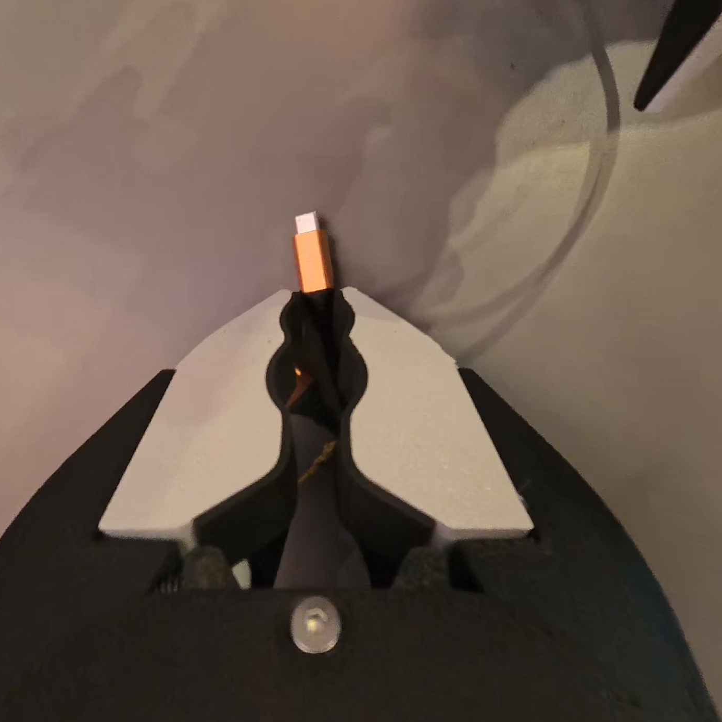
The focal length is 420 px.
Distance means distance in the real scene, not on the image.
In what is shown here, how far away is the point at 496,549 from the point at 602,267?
0.12 metres

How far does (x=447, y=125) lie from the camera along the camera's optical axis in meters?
0.15

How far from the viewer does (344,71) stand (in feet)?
0.47

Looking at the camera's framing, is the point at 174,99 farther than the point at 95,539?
Yes

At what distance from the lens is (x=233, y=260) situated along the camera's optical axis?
14.0 centimetres

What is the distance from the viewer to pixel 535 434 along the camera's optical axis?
0.08 metres

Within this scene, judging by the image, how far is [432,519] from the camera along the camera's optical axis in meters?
0.07

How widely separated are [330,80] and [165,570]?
0.516ft

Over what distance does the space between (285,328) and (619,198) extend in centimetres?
12.7

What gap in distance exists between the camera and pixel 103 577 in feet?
0.18

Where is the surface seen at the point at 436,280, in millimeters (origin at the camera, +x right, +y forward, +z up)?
(25, 147, 29)

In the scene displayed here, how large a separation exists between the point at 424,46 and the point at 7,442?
20.2cm

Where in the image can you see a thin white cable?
(597,168)

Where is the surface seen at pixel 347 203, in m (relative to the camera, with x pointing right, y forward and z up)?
(-0.005, 0.144, 0.056)

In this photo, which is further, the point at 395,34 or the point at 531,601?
the point at 395,34

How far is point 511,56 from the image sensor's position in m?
0.15

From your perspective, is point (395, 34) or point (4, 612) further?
point (395, 34)

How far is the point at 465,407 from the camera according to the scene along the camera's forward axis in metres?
0.09
